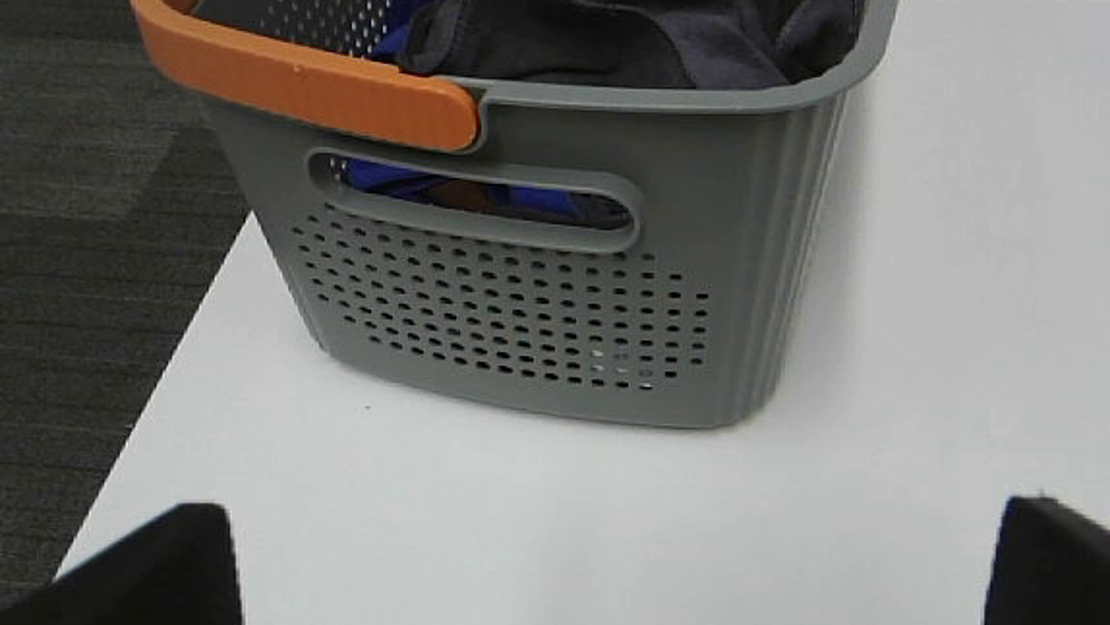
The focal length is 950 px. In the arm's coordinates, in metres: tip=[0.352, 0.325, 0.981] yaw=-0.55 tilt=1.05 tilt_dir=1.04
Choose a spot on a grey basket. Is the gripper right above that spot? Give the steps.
Grey basket: pixel (581, 302)
Spot straight below the gripper: below the picture
Gap right in the picture ~ -0.014 m
Gap up in the picture ~ 0.185 m
Picture right, in the arm's axes = (cos(yaw), sin(yaw)) = (cos(-0.55), sin(-0.55)) = (0.853, -0.523)
Picture up, in the arm's axes = (-sin(yaw), cos(yaw)) = (0.523, 0.853)
Move = gap right * picture right + gap up * picture up = -0.014 * (0.853, -0.523) + 0.185 * (0.523, 0.853) = (0.085, 0.165) m
Goal = tip + move = (0.352, 0.325) + (0.085, 0.165) = (0.437, 0.490) m
Distance to move = sqrt(0.085**2 + 0.165**2) = 0.186 m
Lined up (within 0.02 m)? 0.186 >= 0.02, so no
